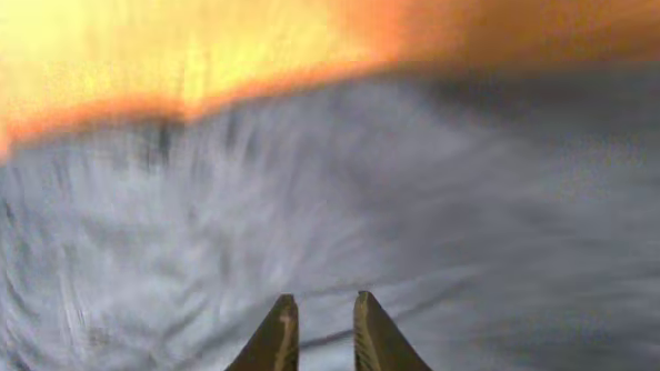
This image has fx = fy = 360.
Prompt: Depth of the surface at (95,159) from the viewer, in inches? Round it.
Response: 11 inches

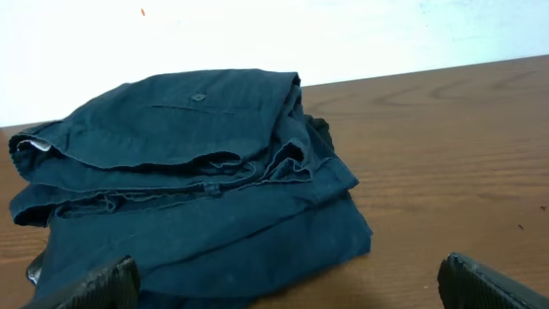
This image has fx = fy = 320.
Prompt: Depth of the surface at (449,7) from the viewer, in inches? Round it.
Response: 21 inches

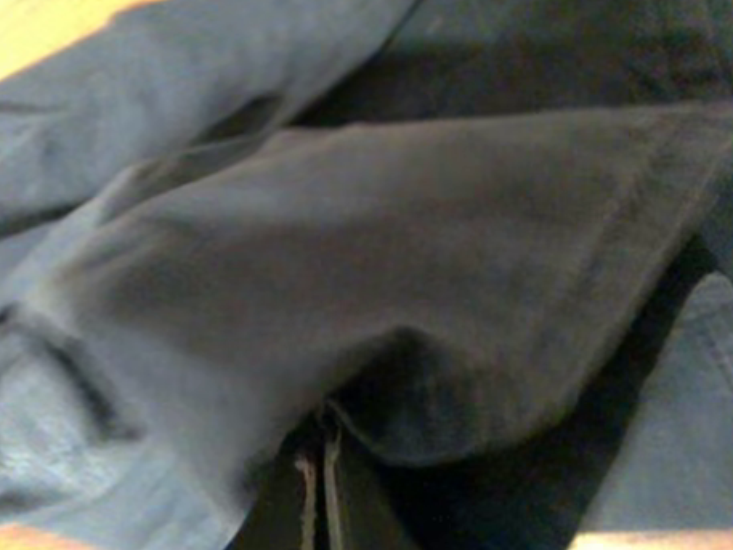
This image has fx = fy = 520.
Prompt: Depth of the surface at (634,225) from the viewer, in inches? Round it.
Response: 7 inches

